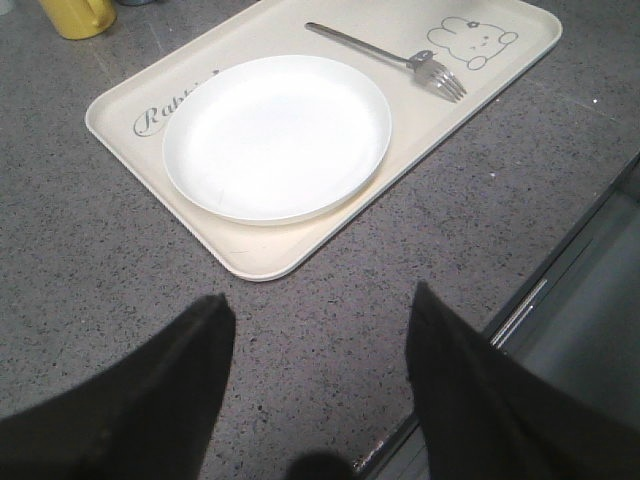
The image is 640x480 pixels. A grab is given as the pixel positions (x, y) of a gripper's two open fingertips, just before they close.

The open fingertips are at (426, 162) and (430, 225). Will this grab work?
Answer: No

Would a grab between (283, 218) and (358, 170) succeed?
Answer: No

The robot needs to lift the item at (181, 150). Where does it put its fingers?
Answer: [[323, 146], [373, 204]]

